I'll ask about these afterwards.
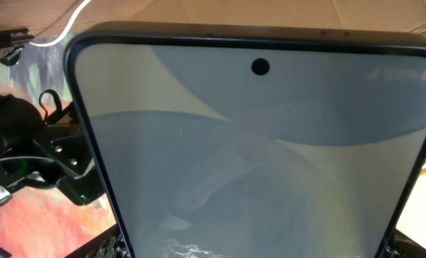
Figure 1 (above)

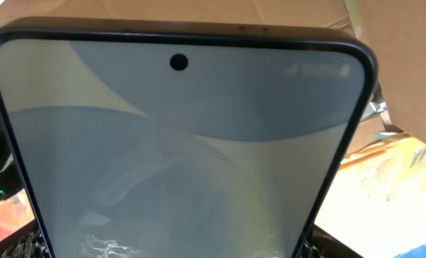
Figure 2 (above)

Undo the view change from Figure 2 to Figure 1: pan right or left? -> Right
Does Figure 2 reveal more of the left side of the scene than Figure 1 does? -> No
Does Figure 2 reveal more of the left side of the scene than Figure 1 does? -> No
